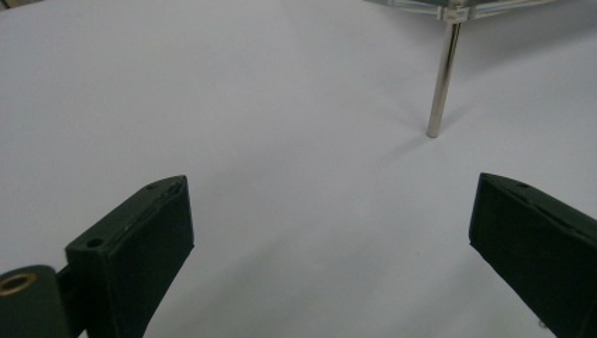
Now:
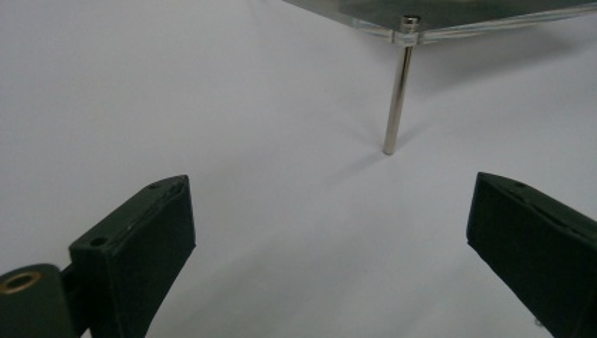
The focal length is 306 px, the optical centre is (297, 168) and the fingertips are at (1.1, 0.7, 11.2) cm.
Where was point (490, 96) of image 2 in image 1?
[540, 73]
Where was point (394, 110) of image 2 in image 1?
[440, 91]
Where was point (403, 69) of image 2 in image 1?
[450, 48]
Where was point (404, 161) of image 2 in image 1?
[447, 145]
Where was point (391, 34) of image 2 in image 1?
[439, 11]
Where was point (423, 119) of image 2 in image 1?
[467, 99]
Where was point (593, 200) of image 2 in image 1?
out of view
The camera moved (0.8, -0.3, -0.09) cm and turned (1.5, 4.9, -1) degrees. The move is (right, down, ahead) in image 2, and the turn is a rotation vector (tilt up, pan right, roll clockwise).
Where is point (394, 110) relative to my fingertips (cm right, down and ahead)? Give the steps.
In image 1: (440, 91)
Lens distortion: small
With the camera's turn undone = (440, 91) rotated by (-1.5, -4.9, 1) degrees = (410, 104)
Disparity in x = 410 - 394 = 16 px
Pixels from centre = 410 - 297 = 113 px
Depth = (focal length * move right - pixels from centre * move ahead) / disparity = (306 * 0.8 - 113 * (-0.09)) / 16 = (244.8 - (-10.17)) / 16 = 254.97 / 16 = 15.9 cm
Right of the camera = (x - centre x) * depth / focal length = (394 - 297) * 15.9 / 306 = 5.0 cm
Down from the camera = (y - centre y) * depth / focal length = (110 - 168) * 15.9 / 306 = -3.0 cm
Offset = (right, down, depth) - fingertips = (5.0, -3.0, 15.9) - (1.1, 0.7, 11.2) = (3.9, -3.7, 4.7) cm
Would closing now pinch that exact spot? no
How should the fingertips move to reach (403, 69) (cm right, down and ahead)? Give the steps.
In image 1: (450, 48)
Lens distortion: small, but the parallax is too slight for a reliable depth
Depth ≈ 15.3 cm
Right of the camera = (x - centre x) * depth / focal length = (403 - 297) * 15.3 / 306 = 5.3 cm
Down from the camera = (y - centre y) * depth / focal length = (69 - 168) * 15.3 / 306 = -5.0 cm
Offset = (right, down, depth) - fingertips = (5.3, -5.0, 15.3) - (1.1, 0.7, 11.2) = (4.2, -5.7, 4.1) cm
Would closing now pinch that exact spot? no
